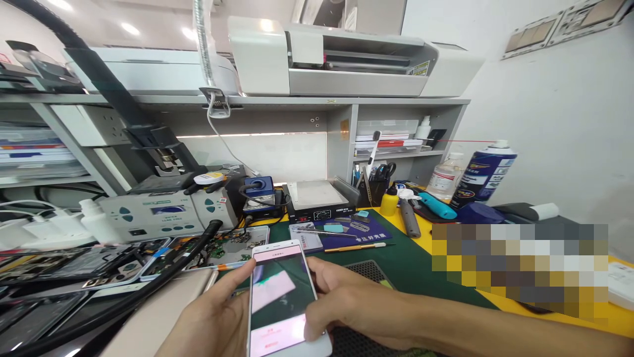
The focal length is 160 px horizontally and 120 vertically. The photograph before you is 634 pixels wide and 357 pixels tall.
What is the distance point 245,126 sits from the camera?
0.474 metres

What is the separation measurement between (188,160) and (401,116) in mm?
587

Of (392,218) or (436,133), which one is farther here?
(436,133)

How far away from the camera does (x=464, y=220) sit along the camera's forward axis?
0.344 meters

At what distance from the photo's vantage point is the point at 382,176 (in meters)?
0.382

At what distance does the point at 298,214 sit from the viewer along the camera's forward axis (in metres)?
0.353

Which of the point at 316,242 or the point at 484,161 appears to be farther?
the point at 484,161

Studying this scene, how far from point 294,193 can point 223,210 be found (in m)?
0.175

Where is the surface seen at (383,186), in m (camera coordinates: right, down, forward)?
(0.184, 0.028, 0.420)

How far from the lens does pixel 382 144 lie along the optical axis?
40.6cm

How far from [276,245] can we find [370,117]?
1.610ft

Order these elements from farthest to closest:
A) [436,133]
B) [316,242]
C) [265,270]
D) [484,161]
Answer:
1. [436,133]
2. [484,161]
3. [316,242]
4. [265,270]

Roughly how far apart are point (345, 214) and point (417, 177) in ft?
1.260

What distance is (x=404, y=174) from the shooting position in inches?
24.30

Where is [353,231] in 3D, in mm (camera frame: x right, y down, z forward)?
(83, 148, 335)

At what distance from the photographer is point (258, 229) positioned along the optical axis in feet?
1.121

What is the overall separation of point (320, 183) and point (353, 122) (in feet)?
0.798

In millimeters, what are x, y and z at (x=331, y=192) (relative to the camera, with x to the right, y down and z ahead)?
(46, 50, 424)

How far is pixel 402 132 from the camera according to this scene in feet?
1.386

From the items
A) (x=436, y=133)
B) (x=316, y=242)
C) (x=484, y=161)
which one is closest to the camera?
(x=316, y=242)

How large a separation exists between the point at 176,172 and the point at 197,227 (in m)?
0.154

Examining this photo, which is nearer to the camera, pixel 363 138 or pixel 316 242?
pixel 316 242

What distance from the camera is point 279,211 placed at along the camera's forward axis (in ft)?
1.248
